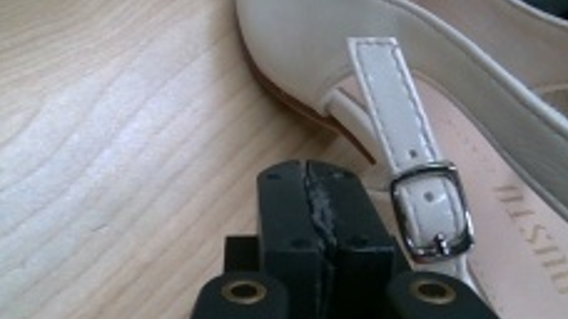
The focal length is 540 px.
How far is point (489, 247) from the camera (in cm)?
19.5
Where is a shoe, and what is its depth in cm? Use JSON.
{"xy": [559, 168], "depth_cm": 10.0}
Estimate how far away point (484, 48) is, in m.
0.18
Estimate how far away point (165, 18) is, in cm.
17.0
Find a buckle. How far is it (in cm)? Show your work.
Pixel: (444, 247)
Endpoints: (420, 168), (443, 260)
Apparent size = √((443 − 420)² + (260 − 168)²) = 95 px
True size ≈ 1.7 cm
Distance = focal length × true size ÷ apparent size = 540 × 1.7 ÷ 95 = 9.7 cm
